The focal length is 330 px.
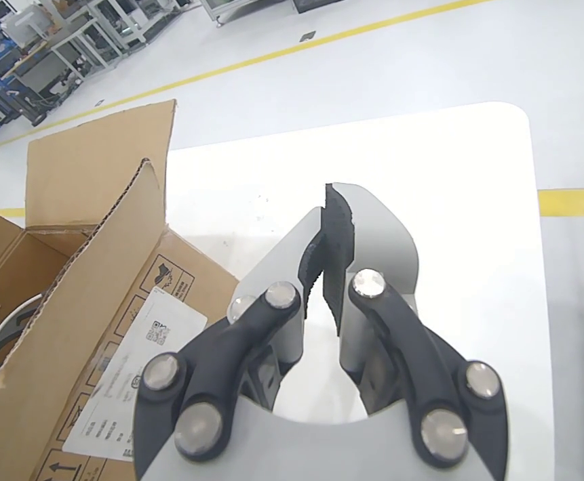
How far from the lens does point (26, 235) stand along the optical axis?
442mm

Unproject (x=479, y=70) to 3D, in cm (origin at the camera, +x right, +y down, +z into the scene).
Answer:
(87.0, -79.9, 134.3)

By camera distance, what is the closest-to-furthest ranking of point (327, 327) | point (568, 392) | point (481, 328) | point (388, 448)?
point (388, 448), point (481, 328), point (327, 327), point (568, 392)

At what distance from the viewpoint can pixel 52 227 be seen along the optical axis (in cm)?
39.1

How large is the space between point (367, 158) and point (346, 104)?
1394 millimetres

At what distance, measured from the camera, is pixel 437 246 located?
29.8 centimetres

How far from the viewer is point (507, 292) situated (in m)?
0.246

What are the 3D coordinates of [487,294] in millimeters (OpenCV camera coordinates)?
(160, 46, 255)

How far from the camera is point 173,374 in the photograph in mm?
71

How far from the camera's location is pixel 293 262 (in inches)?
4.01

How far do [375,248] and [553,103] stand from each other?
58.53 inches

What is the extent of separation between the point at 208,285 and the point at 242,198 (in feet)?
0.703

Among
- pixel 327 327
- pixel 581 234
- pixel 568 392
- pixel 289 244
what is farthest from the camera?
pixel 581 234

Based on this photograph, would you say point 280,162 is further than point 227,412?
Yes

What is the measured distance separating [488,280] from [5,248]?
0.556 metres

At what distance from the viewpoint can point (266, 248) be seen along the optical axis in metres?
0.411

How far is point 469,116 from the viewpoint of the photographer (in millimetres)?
355

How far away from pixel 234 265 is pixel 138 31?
5220 millimetres

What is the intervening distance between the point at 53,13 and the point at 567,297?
5782 millimetres

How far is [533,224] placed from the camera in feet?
0.852

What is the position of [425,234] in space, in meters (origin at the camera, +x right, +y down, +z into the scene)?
(0.130, -0.005, 0.310)

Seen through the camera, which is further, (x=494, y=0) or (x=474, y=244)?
(x=494, y=0)

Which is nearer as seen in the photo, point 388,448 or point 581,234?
point 388,448
